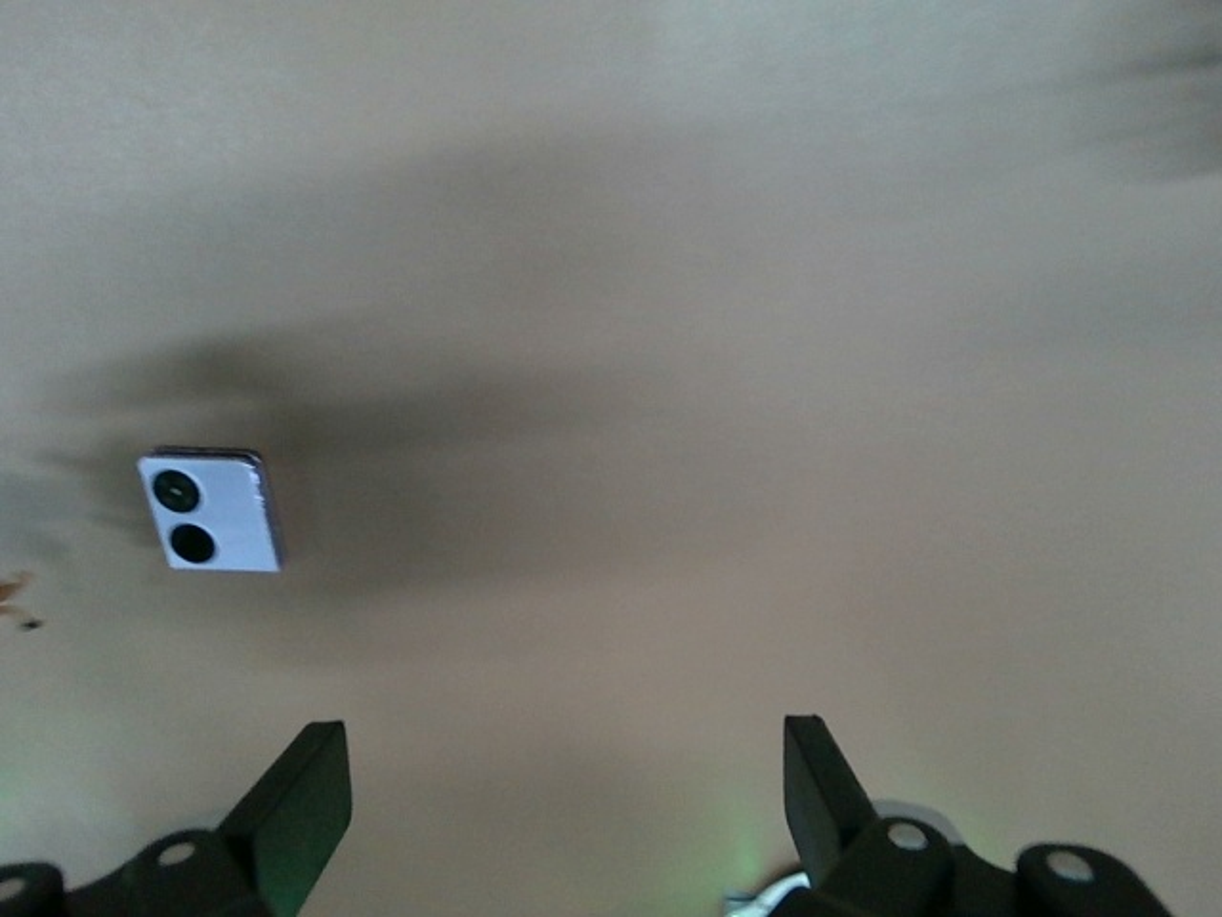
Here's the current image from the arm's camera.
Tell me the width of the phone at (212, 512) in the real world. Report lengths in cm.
8.0 centimetres.
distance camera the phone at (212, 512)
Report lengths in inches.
18.7 inches.
